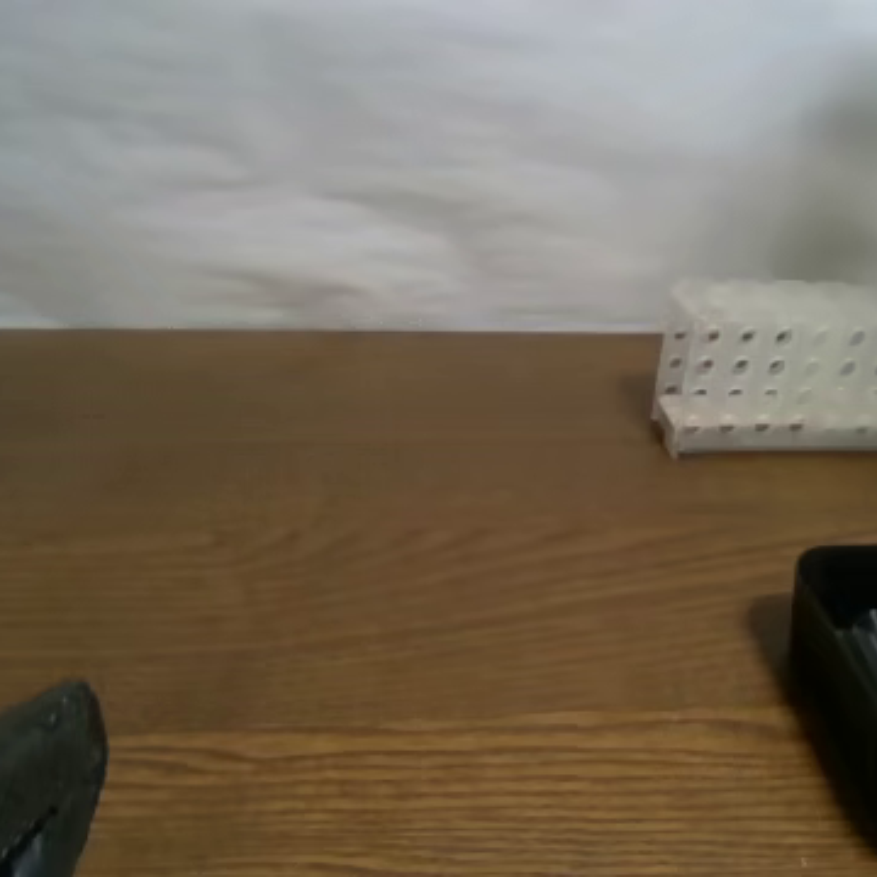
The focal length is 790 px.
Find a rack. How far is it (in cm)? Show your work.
Position in the image: (817, 373)
Edges: (820, 280), (822, 448)
Size in the image = √((822 - 820)² + (448 - 280)²) = 168 px
True size ≈ 10.3 cm
Distance = focal length × true size / size in the image = 790 × 10.3 / 168 = 48.4 cm
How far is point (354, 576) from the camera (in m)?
0.38
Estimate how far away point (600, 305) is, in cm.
63.4
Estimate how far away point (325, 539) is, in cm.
40.2
